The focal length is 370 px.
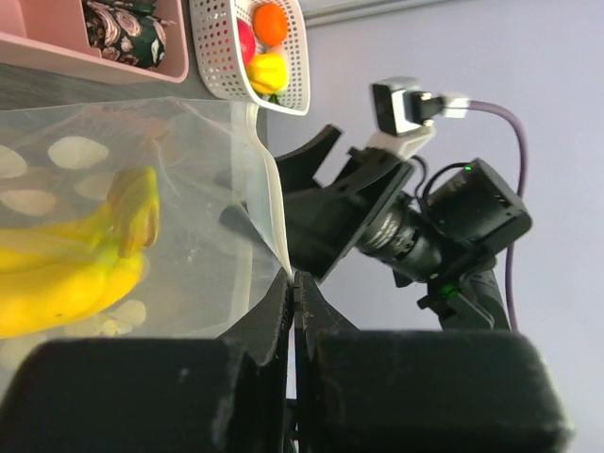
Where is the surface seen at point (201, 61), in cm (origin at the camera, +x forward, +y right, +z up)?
(54.8, -15.1, 24.8)

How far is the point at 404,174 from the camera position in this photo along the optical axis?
0.240 m

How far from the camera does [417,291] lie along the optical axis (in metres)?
0.786

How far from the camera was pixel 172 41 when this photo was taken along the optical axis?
1.289 ft

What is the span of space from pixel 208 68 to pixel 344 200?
0.411 meters

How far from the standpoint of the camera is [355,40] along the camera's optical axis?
2.622 feet

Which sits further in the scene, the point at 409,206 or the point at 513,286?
the point at 513,286

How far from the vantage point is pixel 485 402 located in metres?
0.031

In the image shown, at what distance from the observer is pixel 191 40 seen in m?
0.545

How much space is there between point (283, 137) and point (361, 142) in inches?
7.08

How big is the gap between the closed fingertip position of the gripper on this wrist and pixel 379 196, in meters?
0.113

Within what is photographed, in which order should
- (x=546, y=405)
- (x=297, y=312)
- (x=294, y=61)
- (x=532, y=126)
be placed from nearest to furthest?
(x=546, y=405), (x=297, y=312), (x=532, y=126), (x=294, y=61)

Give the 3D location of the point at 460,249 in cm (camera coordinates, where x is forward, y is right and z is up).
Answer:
(32.0, 13.6, -1.8)

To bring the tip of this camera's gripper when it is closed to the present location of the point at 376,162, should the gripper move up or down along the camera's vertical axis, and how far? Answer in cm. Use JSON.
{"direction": "up", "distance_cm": 6.2}

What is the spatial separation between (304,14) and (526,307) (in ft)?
2.509

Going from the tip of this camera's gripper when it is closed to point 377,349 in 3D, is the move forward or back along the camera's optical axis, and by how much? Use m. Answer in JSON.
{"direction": "back", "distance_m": 0.116}

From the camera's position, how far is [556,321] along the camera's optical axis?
699 millimetres

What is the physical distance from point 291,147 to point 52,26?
573 millimetres

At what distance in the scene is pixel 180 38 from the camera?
393 millimetres

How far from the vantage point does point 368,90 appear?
2.617 ft

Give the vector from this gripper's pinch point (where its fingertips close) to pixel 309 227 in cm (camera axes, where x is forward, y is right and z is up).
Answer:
(9.9, 0.7, 1.9)

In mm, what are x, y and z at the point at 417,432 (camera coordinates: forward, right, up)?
(29, 9, -16)

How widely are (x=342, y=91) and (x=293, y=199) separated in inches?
25.56

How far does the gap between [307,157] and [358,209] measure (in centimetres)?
10.9

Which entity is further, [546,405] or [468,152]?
[468,152]

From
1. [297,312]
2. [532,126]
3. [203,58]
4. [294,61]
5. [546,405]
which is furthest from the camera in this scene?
[294,61]

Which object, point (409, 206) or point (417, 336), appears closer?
point (417, 336)
